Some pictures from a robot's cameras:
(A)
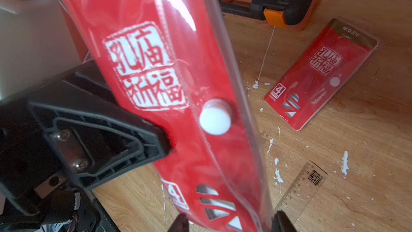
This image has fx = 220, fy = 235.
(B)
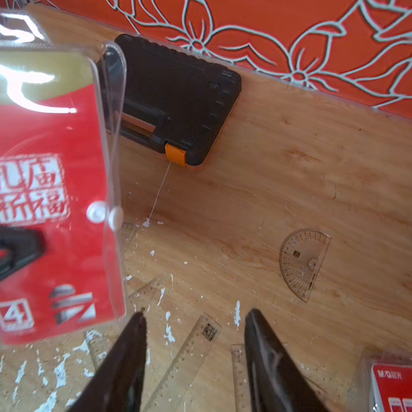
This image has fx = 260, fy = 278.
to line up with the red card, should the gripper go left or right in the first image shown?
Right.
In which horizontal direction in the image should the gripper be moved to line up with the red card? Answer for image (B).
Right.
